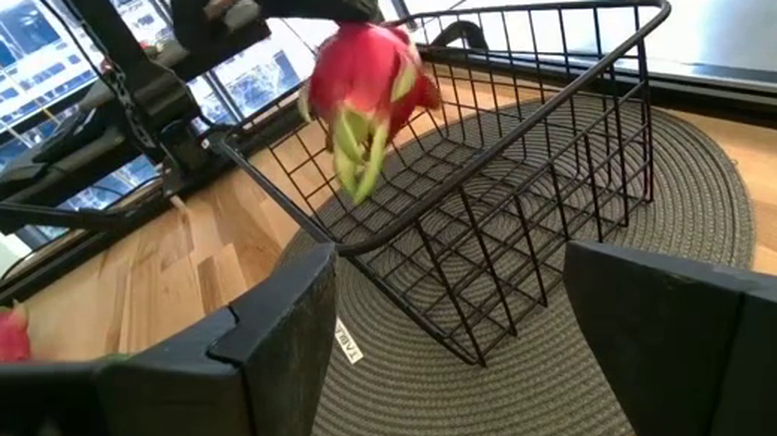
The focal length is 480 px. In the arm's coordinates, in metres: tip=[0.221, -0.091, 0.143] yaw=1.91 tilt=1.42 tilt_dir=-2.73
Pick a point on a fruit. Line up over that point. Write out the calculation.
Fruit: pixel (363, 79)
Going straight down, the gripper lands: below the picture
Error right in the picture ≈ -0.053 m
Error up in the picture ≈ 0.232 m
Picture right, in the arm's axes = (cos(yaw), sin(yaw)) = (cos(1.91), sin(1.91)) = (-0.333, 0.943)
Picture up, in the arm's axes = (-sin(yaw), cos(yaw)) = (-0.943, -0.333)
Move = error right · picture right + error up · picture up = -0.053 · (-0.333, 0.943) + 0.232 · (-0.943, -0.333) = (-0.201, -0.127) m
New position = tip + move = (0.221, -0.091) + (-0.201, -0.127) = (0.020, -0.218) m
Length of the move = √((-0.201)² + (-0.127)²) = 0.238 m
Lined up before moving (within 0.02 m)? 0.238 ≥ 0.02, so no
